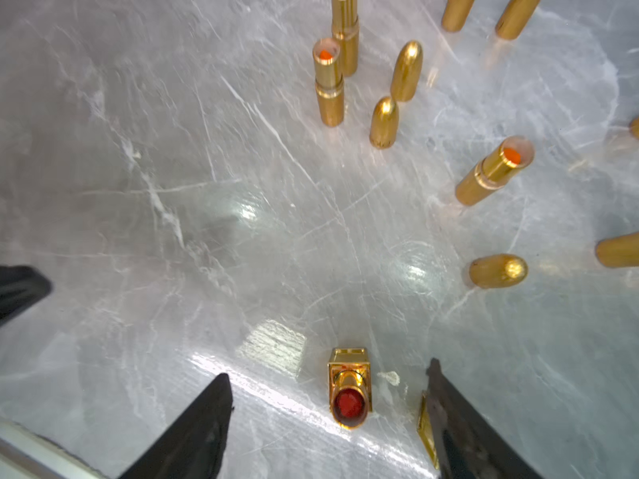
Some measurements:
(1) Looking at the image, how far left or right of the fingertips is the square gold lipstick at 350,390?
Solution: Maybe 0.8 centimeters to the right.
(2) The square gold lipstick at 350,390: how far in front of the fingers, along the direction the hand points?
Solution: Approximately 1.4 centimeters.
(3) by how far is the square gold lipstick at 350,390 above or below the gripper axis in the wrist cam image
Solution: Move 2.1 centimeters down.
